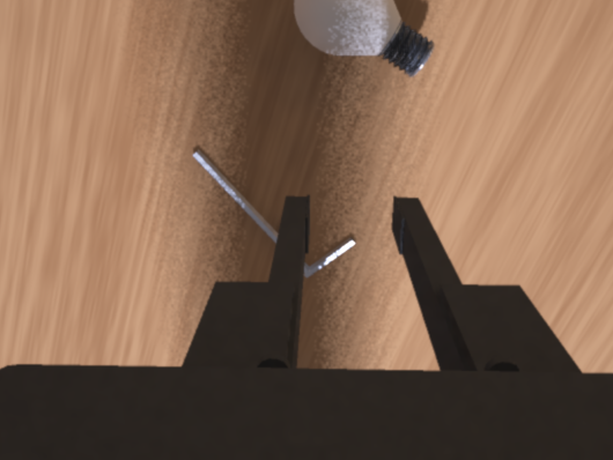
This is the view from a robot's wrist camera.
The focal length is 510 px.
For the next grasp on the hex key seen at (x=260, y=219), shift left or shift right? From what I can see, left.
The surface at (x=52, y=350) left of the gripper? Yep
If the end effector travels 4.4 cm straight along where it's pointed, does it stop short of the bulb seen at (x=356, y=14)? Nope
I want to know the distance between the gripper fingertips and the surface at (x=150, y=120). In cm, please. roughly 11.6 cm
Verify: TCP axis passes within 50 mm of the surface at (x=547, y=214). Nope
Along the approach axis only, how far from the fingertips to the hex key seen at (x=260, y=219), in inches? About 2.7 in, forward only.
